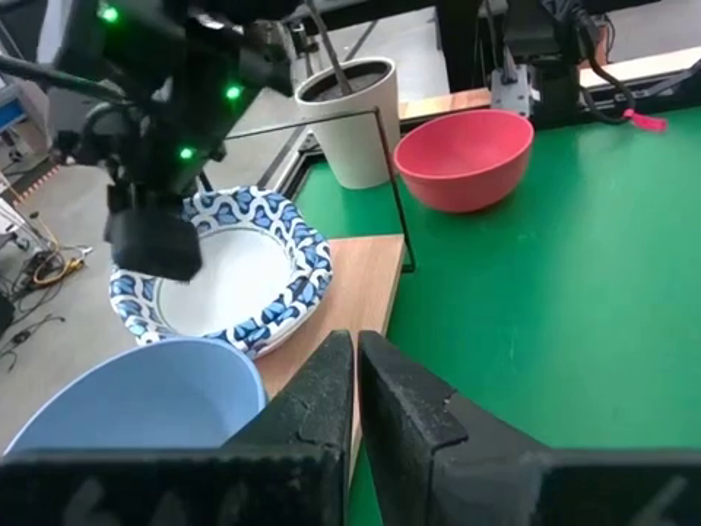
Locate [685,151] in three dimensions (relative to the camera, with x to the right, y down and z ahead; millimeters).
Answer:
(353, -118, 529)

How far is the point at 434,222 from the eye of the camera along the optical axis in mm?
551

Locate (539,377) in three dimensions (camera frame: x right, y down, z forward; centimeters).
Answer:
(14.2, 8.7, 36.7)

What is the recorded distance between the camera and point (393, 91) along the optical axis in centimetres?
59.1

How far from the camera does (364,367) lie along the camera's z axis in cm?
8.8

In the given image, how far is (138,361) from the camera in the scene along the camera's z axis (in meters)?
0.290

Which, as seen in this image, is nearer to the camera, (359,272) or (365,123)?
(359,272)

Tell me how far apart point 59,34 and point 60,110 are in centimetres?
7.1

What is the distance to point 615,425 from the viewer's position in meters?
0.326

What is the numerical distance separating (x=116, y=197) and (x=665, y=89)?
0.625 meters

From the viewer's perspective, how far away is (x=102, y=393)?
0.923ft

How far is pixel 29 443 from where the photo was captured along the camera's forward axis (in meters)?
0.245

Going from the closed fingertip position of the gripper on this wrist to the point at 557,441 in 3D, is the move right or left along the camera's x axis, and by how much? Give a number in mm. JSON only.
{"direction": "right", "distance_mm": 138}

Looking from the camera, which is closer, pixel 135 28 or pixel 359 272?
pixel 135 28

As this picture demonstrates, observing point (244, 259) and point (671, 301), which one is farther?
point (244, 259)

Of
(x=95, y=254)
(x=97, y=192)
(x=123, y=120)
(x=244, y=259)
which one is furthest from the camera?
(x=97, y=192)

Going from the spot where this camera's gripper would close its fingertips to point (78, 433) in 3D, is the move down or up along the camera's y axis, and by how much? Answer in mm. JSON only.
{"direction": "down", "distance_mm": 82}

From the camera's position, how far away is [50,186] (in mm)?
3618

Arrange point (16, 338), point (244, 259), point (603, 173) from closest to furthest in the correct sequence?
point (244, 259) → point (603, 173) → point (16, 338)

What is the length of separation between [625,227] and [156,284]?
44.6 cm

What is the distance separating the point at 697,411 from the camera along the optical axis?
0.322 meters

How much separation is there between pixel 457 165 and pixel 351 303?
0.870 feet

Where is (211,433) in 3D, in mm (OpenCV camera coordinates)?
(-91, 111, 300)

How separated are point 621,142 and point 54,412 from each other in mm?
620

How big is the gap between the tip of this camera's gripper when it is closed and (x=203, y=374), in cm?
21.3

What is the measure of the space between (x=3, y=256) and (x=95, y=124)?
3.192 m

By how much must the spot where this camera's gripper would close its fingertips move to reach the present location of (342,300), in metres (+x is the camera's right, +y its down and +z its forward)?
(-0.009, 0.013, 0.317)
